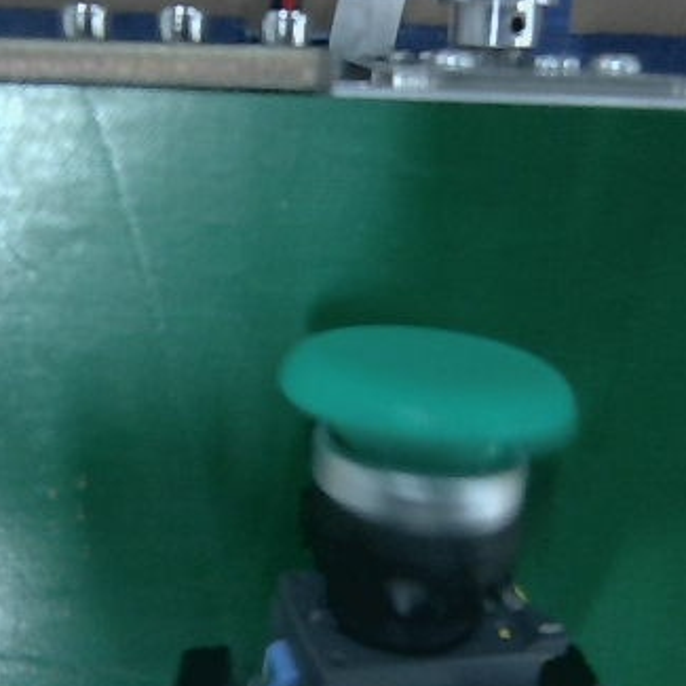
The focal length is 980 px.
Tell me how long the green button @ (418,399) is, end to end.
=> Approximately 1.7 in.
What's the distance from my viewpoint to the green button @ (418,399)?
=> Approximately 5.4 in.
